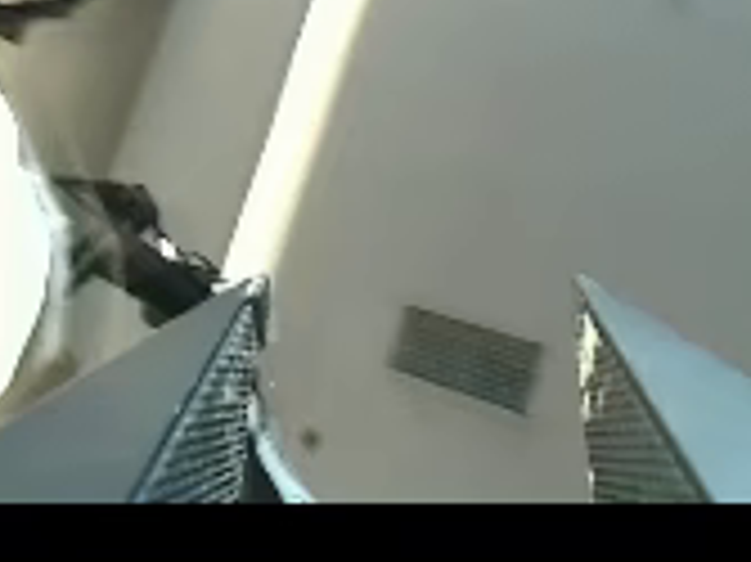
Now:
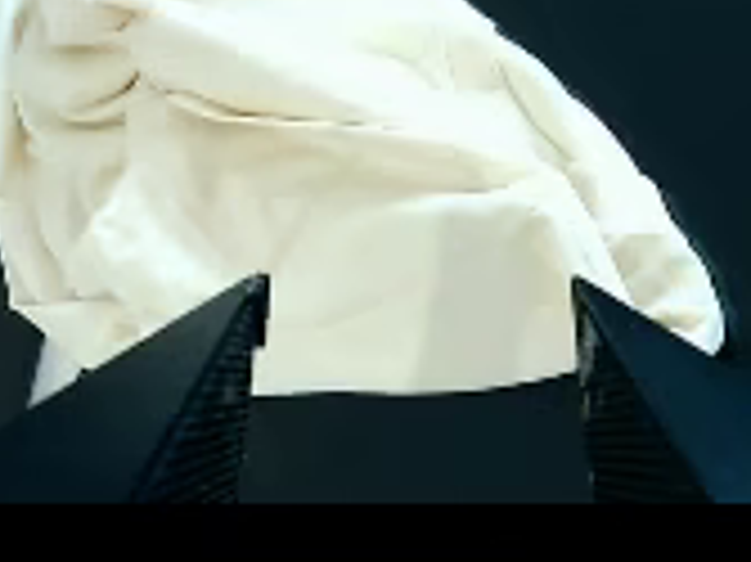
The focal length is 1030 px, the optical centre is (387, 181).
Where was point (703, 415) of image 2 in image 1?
on the gripper
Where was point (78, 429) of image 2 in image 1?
on the gripper
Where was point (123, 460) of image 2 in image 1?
on the gripper
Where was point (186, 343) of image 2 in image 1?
on the gripper
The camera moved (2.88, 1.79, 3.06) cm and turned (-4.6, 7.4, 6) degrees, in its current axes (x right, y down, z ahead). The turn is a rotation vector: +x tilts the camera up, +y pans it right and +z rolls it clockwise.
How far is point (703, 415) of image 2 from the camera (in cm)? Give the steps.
Same point in image 1: it moves with the camera, so can't triangulate
Depth ≈ 11.7 cm
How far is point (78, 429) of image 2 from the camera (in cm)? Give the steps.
Same point in image 1: it moves with the camera, so can't triangulate
Depth ≈ 11.2 cm
